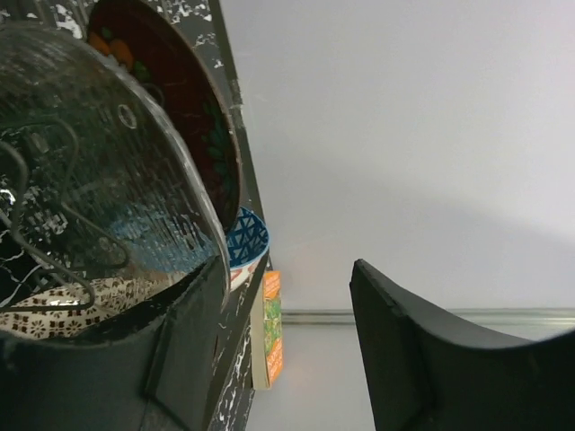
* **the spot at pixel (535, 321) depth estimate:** 70 cm
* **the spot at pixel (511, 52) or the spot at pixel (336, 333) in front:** the spot at pixel (511, 52)
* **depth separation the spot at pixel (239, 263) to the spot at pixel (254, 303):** 37 cm
